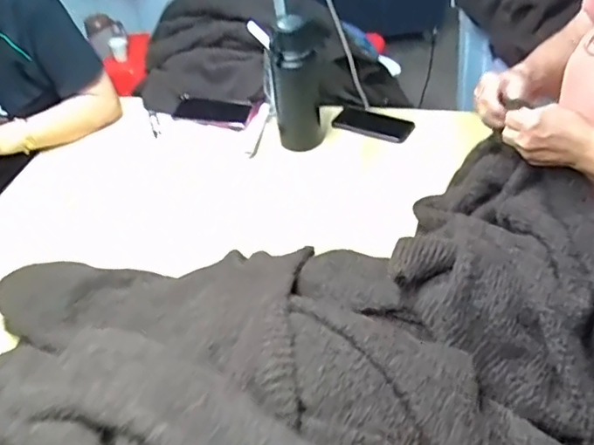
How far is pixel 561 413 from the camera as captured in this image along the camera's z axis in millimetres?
559

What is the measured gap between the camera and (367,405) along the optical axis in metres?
0.483

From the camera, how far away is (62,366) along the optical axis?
47.9 cm

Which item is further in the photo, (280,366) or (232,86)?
(232,86)

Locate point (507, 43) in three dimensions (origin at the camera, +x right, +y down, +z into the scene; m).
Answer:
(0.434, -0.370, 1.124)

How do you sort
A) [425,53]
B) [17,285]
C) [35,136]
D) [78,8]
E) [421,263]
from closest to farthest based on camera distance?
[421,263] < [17,285] < [35,136] < [78,8] < [425,53]

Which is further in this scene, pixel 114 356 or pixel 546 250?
pixel 546 250

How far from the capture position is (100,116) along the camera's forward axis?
1.160 metres

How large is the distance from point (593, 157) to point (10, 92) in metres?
1.037

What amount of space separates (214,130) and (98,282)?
44.1 cm

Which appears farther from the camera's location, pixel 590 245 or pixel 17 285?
pixel 17 285

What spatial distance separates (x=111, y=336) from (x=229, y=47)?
0.843 metres

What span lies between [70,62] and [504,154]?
2.792 ft

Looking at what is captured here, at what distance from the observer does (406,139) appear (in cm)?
104.3

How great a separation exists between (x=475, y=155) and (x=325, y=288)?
0.333 metres

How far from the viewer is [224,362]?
50.6cm

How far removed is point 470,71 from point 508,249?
4.002 feet

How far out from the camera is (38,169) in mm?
1113

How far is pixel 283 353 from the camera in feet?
1.670

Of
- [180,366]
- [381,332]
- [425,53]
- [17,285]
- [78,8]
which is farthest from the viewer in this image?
[425,53]

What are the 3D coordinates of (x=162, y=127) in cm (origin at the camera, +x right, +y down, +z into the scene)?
(-28.4, -19.9, 114.4)

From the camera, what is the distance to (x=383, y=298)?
24.83 inches

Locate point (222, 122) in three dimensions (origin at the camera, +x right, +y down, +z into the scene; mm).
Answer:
(-153, -205, 1115)
